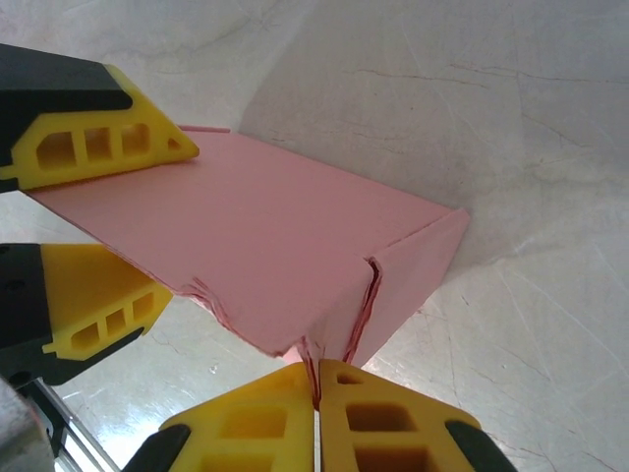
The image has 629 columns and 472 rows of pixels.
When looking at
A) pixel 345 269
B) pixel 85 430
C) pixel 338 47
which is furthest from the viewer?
pixel 85 430

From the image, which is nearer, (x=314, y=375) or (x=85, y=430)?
(x=314, y=375)

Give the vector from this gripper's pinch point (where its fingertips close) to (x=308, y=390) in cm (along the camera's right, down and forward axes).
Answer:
(-0.2, -0.5, -1.7)

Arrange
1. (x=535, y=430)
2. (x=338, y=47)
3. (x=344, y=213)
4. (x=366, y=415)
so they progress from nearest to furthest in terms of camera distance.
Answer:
(x=366, y=415) < (x=344, y=213) < (x=535, y=430) < (x=338, y=47)

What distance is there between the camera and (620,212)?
0.495 ft

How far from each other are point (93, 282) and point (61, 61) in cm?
8.0

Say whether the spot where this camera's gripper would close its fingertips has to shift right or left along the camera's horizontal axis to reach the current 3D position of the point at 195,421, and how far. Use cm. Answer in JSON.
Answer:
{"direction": "left", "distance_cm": 2.1}

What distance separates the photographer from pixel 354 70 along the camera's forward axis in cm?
20.3

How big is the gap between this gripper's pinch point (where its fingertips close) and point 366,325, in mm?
26

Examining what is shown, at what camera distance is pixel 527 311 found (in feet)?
0.561

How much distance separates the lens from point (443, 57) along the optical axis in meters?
0.180

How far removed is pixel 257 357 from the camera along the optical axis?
25.5 centimetres

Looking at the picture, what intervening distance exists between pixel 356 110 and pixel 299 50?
0.170ft

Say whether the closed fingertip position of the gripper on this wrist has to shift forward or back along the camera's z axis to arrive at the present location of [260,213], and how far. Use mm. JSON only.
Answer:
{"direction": "forward", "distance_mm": 26}

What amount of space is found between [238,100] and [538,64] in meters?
0.165

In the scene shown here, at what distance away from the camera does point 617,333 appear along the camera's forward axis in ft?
0.508

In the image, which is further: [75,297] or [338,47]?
[338,47]

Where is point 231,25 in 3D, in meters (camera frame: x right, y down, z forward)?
(-0.050, -0.134, 0.243)

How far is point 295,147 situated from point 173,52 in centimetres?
12.6

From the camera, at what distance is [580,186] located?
157 mm

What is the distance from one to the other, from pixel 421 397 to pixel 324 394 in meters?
0.018

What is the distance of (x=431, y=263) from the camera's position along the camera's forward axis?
0.152 m

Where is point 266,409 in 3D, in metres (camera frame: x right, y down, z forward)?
(-0.008, 0.032, 0.071)

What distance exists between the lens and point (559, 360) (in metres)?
0.166

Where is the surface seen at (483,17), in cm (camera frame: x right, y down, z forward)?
(7.7, -9.8, 17.0)

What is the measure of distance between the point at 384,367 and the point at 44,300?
16.1 cm
